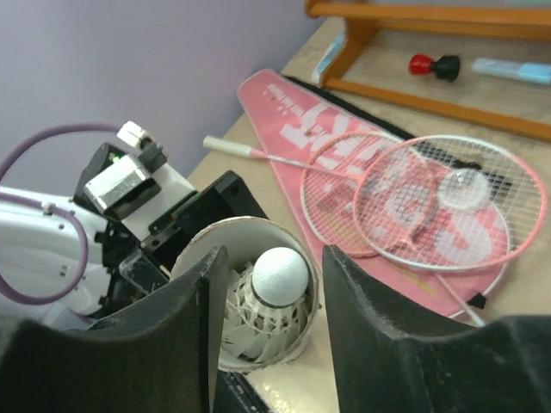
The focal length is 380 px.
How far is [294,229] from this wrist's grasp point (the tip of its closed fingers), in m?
0.477

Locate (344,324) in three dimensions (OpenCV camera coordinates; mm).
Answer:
(21, 36, 112)

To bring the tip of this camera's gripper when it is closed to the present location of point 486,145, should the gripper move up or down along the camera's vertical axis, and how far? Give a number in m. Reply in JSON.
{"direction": "up", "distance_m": 0.098}

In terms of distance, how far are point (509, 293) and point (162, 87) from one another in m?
0.712

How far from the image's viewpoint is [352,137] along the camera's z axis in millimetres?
649

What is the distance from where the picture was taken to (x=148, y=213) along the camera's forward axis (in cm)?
28.9

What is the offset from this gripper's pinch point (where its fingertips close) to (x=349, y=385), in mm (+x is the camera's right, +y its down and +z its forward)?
(23, 38, -35)

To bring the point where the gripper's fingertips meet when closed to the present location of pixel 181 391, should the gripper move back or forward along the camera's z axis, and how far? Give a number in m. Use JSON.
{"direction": "back", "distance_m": 0.053}

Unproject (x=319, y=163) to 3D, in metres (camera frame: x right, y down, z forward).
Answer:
(0.077, -0.074, 0.655)

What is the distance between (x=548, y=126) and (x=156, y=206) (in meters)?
0.496

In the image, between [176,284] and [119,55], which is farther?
[119,55]

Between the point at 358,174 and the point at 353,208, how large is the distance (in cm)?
7.1

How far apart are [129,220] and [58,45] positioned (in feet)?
1.751

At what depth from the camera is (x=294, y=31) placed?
0.917m

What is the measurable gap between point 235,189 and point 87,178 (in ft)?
0.492

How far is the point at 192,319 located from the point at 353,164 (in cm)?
54.6

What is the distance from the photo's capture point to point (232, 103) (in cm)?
89.8

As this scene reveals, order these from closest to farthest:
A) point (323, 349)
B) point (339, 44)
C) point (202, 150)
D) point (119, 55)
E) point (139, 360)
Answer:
point (139, 360)
point (323, 349)
point (119, 55)
point (339, 44)
point (202, 150)

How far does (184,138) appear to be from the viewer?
2.820 ft

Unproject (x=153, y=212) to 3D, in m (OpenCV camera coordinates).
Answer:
(-0.095, 0.004, 0.291)

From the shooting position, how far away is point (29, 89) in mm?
648

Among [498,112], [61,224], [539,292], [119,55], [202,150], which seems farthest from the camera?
[202,150]

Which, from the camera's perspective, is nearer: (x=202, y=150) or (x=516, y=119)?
(x=516, y=119)

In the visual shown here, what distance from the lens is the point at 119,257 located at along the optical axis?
40.2cm

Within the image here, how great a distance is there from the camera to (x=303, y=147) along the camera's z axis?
0.695 meters

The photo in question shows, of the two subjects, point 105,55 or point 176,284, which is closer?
point 176,284

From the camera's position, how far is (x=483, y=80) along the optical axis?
586 millimetres
